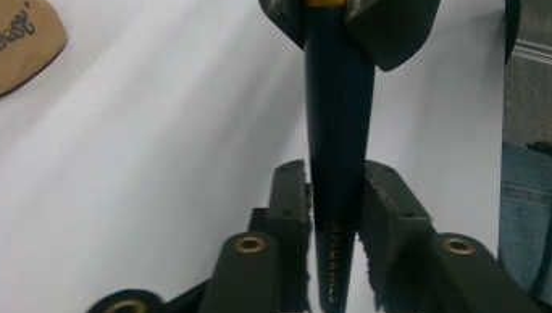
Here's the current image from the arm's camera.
How far does pixel [460, 8] lie from the point of view of this shot? -> About 10.8 in.
Could you estimate how far pixel [426, 113] is from the camera? -> About 8.7 in.
Depth order question: does pixel [86, 223] come after pixel [359, 65] going away from the camera? -> Yep.
How far back from the lens is pixel [84, 183]? -> About 8.0 in.
Pixel [84, 183] and pixel [433, 113]: distance? -> About 8.4 in.
